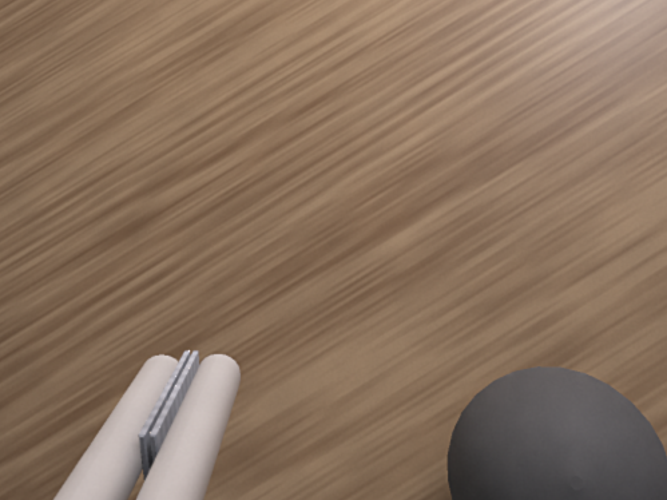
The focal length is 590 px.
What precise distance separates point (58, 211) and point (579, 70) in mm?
214

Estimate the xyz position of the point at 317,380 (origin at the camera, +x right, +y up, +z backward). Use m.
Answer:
(-0.006, -0.046, -0.205)

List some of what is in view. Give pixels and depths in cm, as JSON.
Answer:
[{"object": "ball", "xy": [560, 480], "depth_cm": 13.2}]

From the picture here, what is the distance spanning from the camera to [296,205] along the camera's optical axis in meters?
0.23

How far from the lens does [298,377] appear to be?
20.6 centimetres

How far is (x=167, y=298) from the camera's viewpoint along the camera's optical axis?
8.78 inches

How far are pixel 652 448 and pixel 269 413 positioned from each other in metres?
0.12

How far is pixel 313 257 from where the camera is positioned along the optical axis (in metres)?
0.22

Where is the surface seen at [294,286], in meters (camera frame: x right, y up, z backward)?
(-0.014, -0.014, -0.216)

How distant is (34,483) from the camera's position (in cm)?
21.1

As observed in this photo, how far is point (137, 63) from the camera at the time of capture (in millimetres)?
257

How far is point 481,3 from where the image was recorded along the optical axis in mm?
237

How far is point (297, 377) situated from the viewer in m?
0.21
